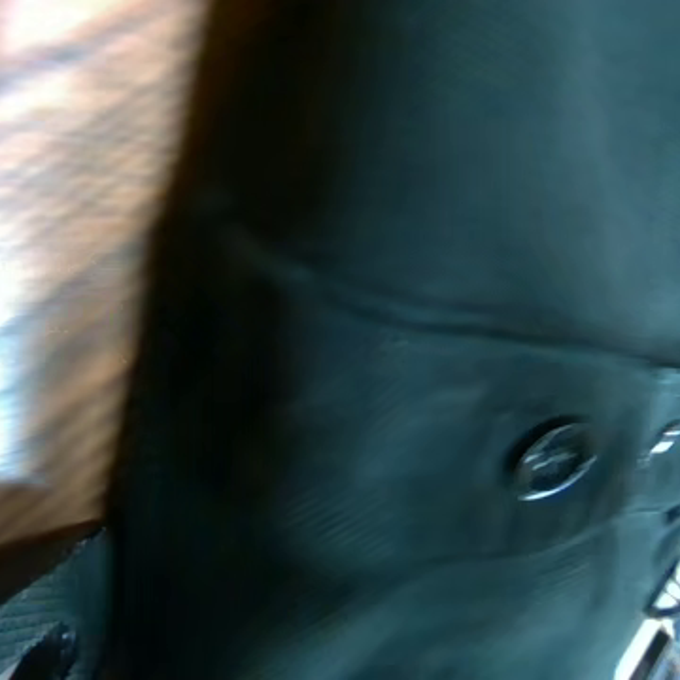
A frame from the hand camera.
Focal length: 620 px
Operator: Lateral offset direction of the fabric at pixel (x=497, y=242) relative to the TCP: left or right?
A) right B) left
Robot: A
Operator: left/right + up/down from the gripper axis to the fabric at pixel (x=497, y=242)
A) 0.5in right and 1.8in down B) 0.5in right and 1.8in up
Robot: B
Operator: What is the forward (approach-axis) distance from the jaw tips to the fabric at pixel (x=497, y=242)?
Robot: 0.6in
